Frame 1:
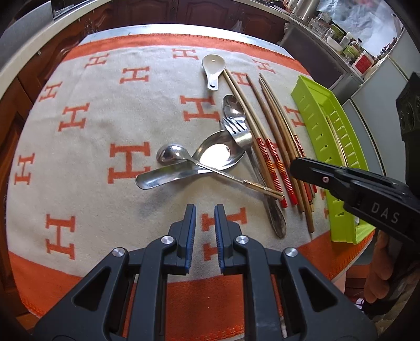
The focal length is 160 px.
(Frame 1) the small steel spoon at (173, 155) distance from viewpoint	15.7 centimeters.
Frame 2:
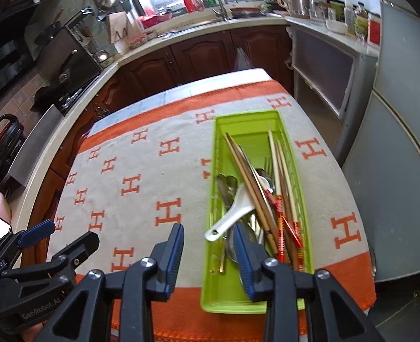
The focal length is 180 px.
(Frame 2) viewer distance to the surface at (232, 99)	41.7 centimeters.
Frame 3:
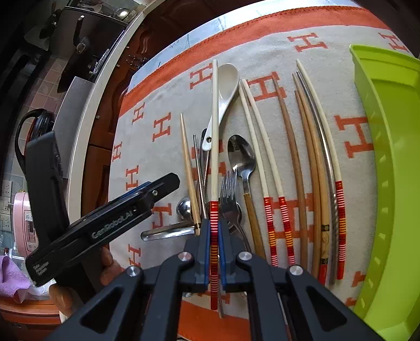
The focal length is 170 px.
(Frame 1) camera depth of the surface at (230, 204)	15.6 centimeters.
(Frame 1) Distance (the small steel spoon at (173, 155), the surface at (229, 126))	7.2 centimeters.
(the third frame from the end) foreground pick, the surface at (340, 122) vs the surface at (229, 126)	The surface at (229, 126).
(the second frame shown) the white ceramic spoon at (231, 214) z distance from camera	21.9 centimeters.
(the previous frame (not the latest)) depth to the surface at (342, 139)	62.8 centimeters.
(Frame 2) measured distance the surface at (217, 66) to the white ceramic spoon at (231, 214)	104.5 centimeters.
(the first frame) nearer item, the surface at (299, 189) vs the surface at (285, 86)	The surface at (299, 189).
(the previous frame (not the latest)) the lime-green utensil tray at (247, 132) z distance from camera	32.9 centimeters.
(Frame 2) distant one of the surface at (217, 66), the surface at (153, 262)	The surface at (217, 66).
